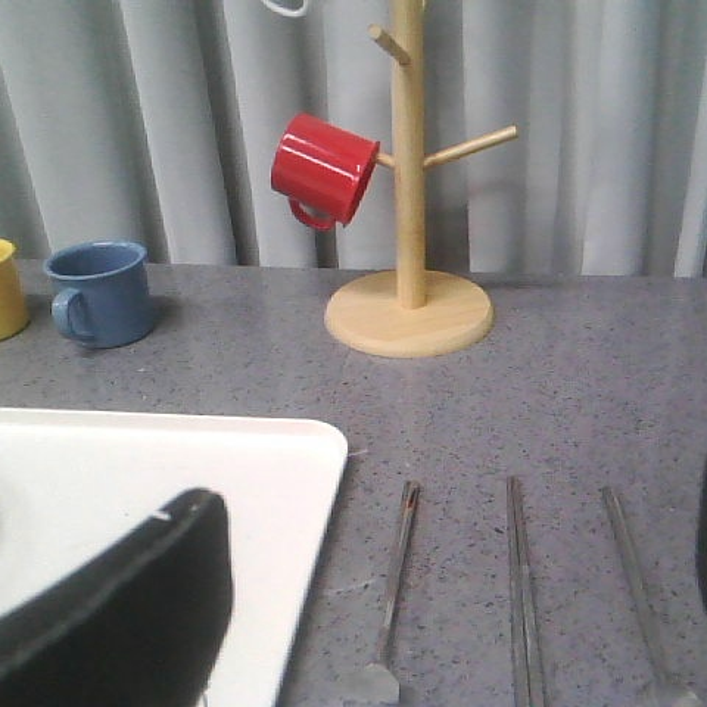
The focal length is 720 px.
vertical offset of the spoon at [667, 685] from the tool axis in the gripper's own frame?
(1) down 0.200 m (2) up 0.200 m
(1)
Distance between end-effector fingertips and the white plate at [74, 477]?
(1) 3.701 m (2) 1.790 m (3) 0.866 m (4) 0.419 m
(4)
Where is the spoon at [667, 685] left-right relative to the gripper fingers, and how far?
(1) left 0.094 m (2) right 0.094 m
(2)
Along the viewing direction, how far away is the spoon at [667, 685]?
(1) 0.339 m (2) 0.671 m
(1)
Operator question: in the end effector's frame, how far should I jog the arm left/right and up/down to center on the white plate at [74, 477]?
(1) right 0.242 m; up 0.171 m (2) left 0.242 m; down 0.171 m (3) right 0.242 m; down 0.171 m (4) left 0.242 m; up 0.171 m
(2)
